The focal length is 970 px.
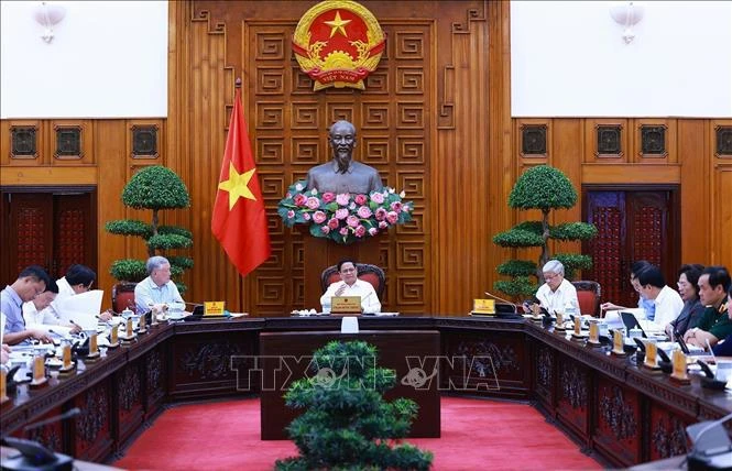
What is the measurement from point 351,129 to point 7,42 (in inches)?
140

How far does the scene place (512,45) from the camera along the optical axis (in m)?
9.42

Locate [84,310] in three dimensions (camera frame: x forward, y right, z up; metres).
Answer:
(5.82, -1.70, -0.45)

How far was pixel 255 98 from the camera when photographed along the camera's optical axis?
31.1 ft

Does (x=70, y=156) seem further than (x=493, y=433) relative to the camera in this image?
Yes

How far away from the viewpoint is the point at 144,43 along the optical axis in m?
9.43

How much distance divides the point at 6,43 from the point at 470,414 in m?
5.94

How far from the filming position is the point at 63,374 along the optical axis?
13.6 feet

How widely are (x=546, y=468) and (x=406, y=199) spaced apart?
15.2 ft

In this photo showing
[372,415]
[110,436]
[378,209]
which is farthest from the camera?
[378,209]

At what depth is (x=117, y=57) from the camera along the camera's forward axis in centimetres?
941

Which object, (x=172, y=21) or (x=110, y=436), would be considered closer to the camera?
(x=110, y=436)

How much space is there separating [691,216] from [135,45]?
567 centimetres

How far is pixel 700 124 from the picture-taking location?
9430mm

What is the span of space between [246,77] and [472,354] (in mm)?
3835

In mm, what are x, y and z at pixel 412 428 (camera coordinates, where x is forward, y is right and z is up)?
(5723, 274, -1143)

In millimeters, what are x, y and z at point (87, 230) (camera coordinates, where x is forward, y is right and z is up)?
(9523, -2743, 49)

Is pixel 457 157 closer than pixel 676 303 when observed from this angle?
No

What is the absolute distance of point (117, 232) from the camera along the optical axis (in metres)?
8.62

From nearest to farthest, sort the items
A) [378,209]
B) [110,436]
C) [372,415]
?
[372,415] < [110,436] < [378,209]

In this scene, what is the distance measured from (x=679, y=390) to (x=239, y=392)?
168 inches

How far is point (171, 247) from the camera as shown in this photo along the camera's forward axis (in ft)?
28.0

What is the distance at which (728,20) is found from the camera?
9500mm
